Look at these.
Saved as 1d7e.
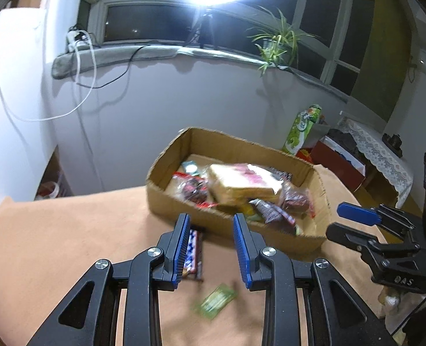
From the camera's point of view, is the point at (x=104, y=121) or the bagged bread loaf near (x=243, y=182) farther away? The point at (x=104, y=121)
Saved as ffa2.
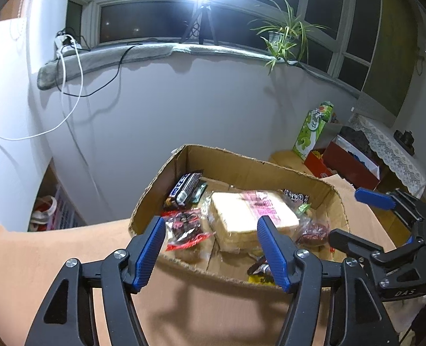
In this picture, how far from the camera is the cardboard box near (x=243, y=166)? 26.4 centimeters
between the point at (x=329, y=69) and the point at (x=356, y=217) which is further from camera The point at (x=329, y=69)
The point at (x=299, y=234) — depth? 20.3 centimeters
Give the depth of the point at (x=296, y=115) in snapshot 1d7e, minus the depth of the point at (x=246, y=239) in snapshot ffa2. 65.6 centimeters
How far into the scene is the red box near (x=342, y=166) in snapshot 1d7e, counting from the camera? 67.9 centimeters
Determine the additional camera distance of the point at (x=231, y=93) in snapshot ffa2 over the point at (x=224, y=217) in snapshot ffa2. 36.9 centimeters
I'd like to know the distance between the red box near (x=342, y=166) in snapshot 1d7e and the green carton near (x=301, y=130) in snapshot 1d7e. 27.7 centimeters
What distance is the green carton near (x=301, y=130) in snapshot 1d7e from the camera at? 82.2 centimeters
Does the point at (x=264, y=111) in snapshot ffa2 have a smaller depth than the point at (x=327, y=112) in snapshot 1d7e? Yes
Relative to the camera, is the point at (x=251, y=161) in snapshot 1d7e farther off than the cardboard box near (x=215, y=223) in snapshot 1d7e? Yes
